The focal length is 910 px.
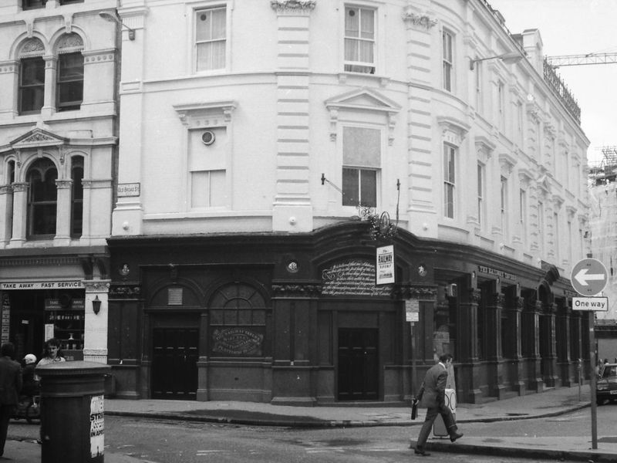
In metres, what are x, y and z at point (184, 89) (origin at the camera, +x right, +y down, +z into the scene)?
(-3.71, -4.27, 27.41)

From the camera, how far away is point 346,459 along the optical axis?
14.9 meters

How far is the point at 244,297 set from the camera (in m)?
26.2

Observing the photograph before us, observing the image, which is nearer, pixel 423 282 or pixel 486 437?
pixel 486 437

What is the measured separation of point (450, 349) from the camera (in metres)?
30.0

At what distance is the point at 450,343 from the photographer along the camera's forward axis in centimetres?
3020

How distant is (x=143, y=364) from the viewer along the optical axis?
88.0 feet

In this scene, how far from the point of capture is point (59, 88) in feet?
96.0

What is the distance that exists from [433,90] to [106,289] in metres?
11.8

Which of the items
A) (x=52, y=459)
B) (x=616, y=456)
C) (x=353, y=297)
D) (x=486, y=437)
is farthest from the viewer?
(x=353, y=297)

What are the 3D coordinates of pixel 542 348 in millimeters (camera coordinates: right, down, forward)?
(10667, 5325, 41656)

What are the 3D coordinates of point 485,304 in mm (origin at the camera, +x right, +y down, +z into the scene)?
(6493, 2673, 33531)

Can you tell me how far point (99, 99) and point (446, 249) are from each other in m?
11.8

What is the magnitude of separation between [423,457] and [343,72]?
46.2ft

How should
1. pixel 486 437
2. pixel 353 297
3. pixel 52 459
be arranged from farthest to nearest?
pixel 353 297 → pixel 486 437 → pixel 52 459

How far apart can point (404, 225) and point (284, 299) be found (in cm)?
451

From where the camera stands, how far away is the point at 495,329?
33.2m

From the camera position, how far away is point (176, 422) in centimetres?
2169

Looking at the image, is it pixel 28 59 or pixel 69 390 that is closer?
pixel 69 390

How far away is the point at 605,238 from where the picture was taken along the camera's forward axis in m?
79.3

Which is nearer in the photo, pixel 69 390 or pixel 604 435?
pixel 69 390

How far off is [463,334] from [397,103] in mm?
8326

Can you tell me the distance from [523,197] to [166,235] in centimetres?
1840
